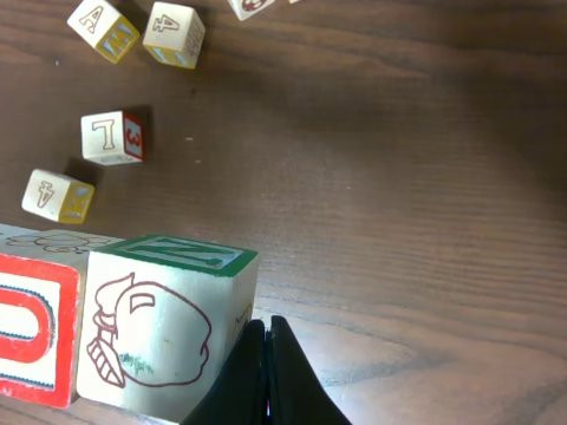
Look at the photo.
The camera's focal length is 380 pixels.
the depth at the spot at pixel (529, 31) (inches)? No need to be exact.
About 10 in
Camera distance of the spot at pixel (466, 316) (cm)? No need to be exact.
About 25 cm
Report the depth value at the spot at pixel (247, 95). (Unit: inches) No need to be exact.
About 10 in
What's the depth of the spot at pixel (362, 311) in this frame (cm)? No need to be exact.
About 25 cm
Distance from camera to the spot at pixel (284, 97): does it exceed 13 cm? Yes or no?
Yes
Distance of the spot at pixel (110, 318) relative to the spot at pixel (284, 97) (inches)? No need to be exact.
About 9 in
